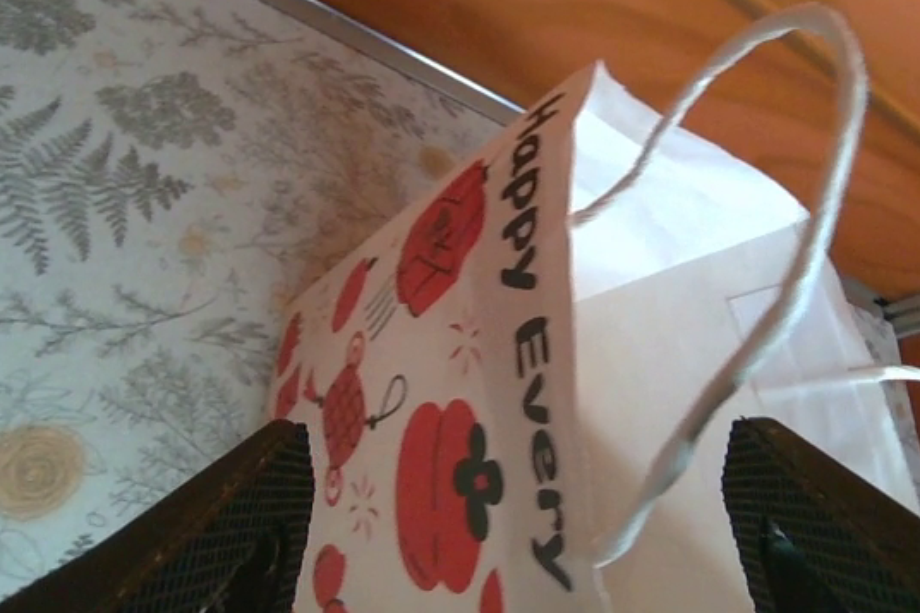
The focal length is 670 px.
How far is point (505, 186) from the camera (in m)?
0.20
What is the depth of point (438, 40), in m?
0.55
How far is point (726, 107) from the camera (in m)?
0.60
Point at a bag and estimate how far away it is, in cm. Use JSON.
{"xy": [441, 385], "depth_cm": 21.4}
